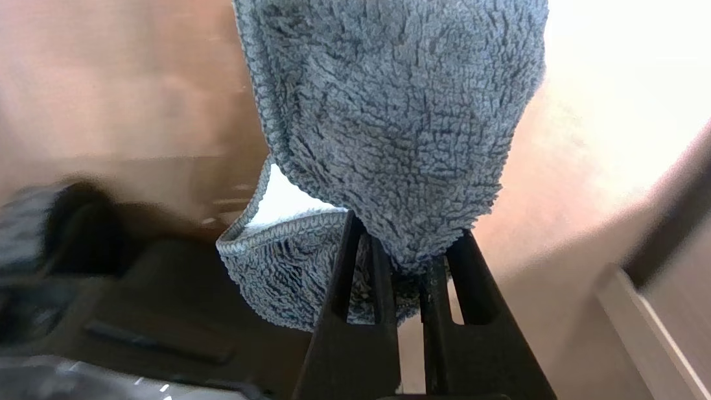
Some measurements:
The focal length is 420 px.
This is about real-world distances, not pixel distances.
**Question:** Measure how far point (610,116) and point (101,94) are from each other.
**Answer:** 0.542 metres

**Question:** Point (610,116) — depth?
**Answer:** 0.454 metres

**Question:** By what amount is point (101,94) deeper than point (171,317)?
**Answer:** 0.068 metres

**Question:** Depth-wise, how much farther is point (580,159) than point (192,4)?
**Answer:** 0.115 metres

